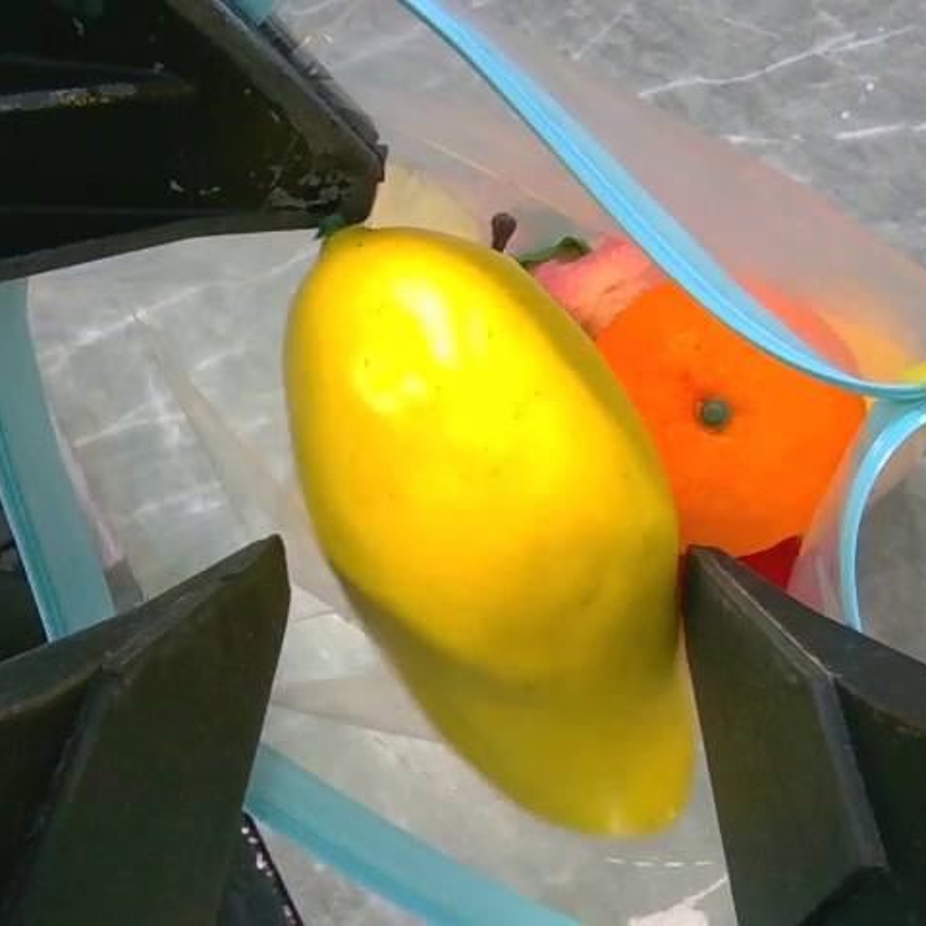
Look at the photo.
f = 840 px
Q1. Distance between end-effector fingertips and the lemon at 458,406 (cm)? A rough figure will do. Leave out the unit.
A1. 4

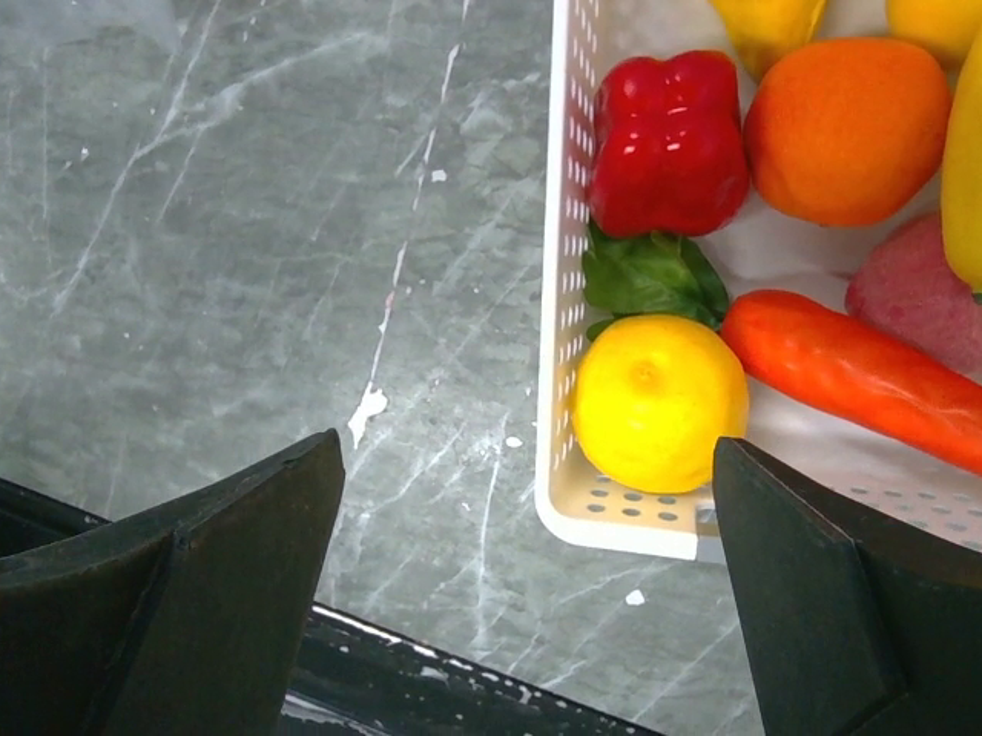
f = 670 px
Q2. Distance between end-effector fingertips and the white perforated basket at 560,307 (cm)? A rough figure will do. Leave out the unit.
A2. 12

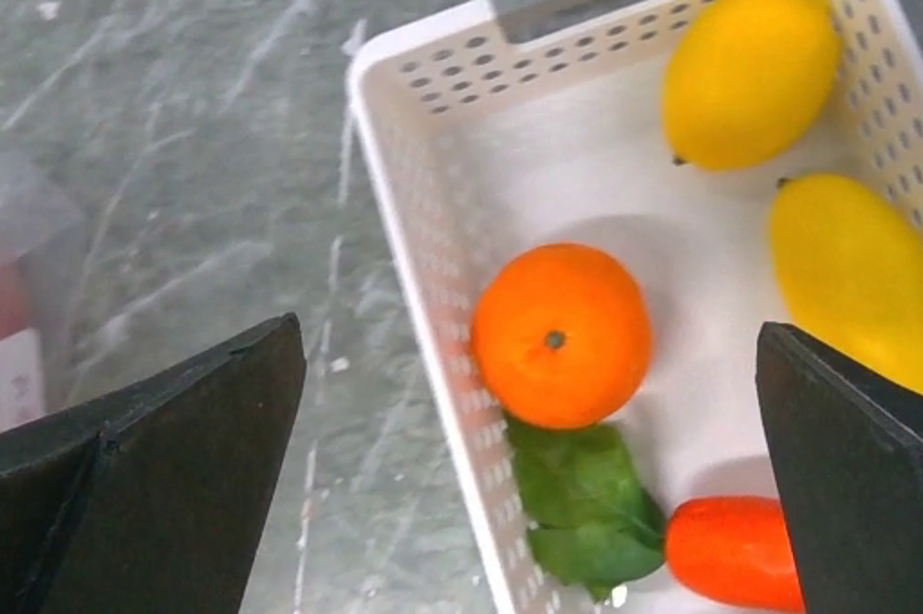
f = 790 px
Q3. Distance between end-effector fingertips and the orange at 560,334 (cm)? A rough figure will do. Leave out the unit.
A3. 15

